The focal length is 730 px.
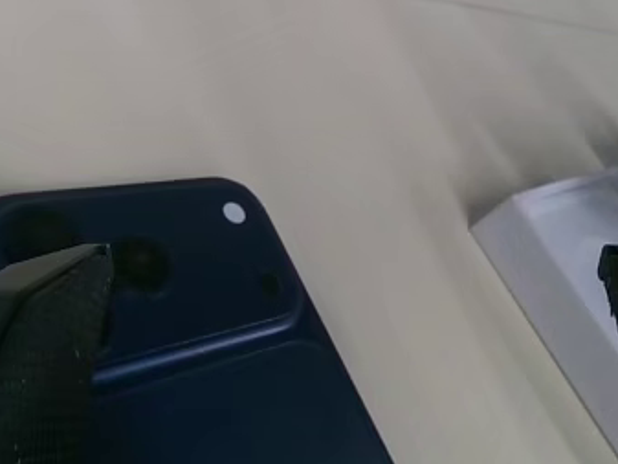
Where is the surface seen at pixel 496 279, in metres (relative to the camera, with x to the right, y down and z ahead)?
(0.063, 0.016, 0.246)

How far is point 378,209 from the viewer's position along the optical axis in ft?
0.767

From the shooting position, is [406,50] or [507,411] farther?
[406,50]

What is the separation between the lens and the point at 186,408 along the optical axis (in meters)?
0.147

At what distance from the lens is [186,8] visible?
0.234m

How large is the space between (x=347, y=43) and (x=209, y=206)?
123 mm

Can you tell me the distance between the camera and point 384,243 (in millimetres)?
228

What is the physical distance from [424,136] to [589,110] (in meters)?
0.138

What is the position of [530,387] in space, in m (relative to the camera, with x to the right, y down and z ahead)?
(0.070, 0.049, 0.229)

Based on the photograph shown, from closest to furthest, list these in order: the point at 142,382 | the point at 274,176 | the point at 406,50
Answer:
the point at 142,382
the point at 274,176
the point at 406,50

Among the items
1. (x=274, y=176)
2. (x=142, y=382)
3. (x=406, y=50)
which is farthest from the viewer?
(x=406, y=50)

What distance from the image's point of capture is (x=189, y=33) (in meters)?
0.229

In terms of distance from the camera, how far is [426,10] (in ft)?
1.073

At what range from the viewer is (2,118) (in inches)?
6.78

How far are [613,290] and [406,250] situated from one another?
130mm

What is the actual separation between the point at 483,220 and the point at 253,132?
85 millimetres

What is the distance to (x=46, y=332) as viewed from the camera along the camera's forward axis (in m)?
0.077

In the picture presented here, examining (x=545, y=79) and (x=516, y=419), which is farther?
(x=545, y=79)

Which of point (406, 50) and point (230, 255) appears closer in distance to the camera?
point (230, 255)

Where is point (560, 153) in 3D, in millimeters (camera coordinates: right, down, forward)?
(112, -35, 321)

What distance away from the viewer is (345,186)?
9.06 inches

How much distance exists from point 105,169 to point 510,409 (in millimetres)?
138
